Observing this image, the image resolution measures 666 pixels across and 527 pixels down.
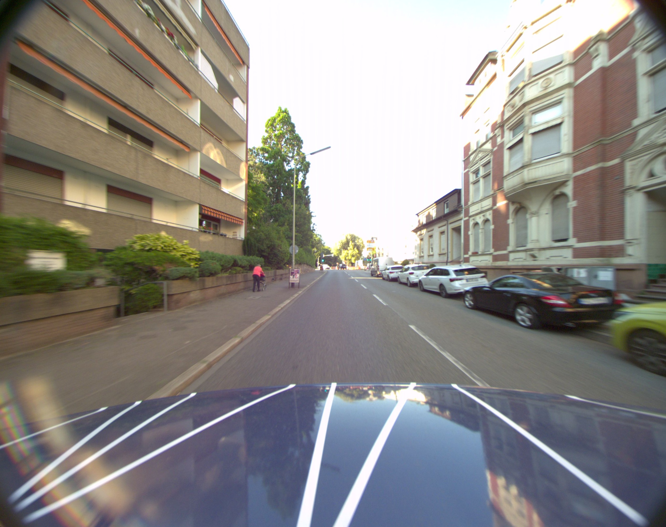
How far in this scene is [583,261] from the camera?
365 inches

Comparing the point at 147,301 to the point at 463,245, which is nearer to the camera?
the point at 147,301

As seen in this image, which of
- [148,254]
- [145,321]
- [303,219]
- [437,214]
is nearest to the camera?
[145,321]

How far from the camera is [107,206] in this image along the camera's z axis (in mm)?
9521

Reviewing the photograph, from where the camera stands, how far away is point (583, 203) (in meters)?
9.31

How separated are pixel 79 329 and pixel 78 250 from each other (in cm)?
171

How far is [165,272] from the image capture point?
7.08 meters

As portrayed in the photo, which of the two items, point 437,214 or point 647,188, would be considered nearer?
point 647,188

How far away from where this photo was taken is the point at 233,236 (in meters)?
16.6

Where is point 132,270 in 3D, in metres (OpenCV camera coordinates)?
(-5.94, 0.13, 6.87)

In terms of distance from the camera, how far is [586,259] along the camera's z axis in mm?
9155

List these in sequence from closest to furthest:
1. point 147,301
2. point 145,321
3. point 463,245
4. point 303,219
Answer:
point 145,321
point 147,301
point 463,245
point 303,219

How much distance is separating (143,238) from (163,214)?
118 inches

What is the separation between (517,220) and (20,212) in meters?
19.7

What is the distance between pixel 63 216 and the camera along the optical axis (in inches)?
276

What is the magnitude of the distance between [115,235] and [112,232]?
13 centimetres

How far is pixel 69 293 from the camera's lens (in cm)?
434

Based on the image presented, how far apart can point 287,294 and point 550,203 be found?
43.9ft

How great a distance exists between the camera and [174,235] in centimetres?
1083

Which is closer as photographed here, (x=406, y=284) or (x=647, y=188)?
(x=647, y=188)

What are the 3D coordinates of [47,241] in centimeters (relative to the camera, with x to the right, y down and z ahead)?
(-545, -46, 444)

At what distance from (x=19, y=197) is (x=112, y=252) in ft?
8.70

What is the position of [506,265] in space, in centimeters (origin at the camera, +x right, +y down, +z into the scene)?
(992, -6, 1348)
